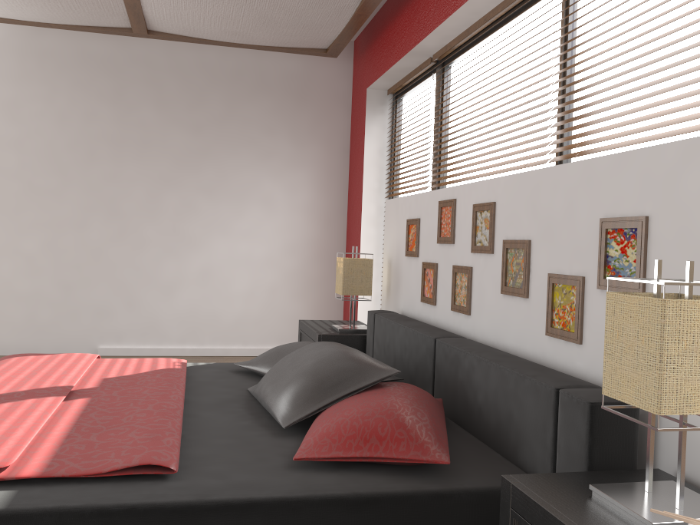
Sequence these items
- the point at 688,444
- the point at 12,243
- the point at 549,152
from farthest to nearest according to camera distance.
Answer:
the point at 12,243, the point at 549,152, the point at 688,444

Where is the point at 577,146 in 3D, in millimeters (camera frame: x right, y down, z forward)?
(859, -439, 2554)

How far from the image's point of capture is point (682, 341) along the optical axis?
1.23 m

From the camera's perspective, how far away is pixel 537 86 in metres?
3.01

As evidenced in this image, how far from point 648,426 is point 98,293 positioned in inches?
183

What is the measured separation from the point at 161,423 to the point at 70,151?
365cm

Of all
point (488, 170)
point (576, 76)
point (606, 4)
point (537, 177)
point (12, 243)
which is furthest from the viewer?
point (12, 243)

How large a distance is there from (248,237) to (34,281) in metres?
1.62

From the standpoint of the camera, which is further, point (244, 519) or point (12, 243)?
point (12, 243)

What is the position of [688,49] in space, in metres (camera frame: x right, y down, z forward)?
(0.99, -0.63, 1.98)

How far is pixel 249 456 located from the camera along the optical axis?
194 cm

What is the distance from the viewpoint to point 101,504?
155 centimetres

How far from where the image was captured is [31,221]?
507cm

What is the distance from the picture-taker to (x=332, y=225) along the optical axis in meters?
5.58

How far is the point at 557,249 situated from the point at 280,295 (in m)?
3.58

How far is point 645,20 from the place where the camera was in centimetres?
229

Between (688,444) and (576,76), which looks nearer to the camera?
(688,444)

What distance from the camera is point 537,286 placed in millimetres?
2272

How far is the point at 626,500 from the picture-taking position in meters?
1.33

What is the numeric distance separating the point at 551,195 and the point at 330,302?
139 inches

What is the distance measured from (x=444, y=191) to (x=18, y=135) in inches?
138

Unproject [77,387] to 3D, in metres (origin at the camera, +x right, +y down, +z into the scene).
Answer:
(-1.03, 0.47, 2.59)
